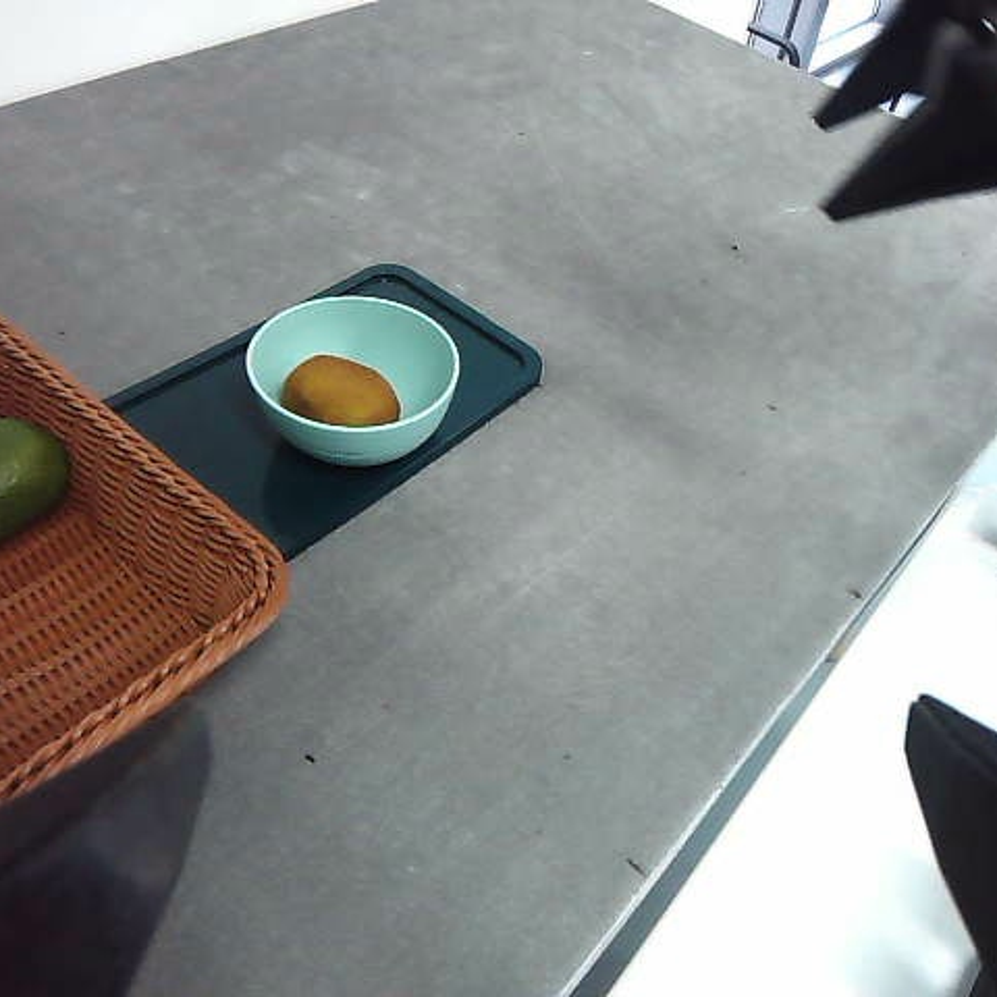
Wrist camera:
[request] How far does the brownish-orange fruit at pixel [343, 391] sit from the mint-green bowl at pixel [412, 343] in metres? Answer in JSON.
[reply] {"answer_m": 0.07}
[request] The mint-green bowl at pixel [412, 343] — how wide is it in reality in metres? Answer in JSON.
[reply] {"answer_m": 0.12}
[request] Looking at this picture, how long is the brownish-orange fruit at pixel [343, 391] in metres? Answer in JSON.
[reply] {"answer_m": 0.07}
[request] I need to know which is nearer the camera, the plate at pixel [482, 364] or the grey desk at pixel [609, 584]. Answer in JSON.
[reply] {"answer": "grey desk"}
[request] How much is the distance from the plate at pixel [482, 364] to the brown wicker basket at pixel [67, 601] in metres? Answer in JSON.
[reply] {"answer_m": 0.30}
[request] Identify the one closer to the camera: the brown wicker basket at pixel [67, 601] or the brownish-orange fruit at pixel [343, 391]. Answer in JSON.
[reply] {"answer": "brown wicker basket"}
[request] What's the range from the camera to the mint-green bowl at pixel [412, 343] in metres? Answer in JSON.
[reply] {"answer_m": 0.60}
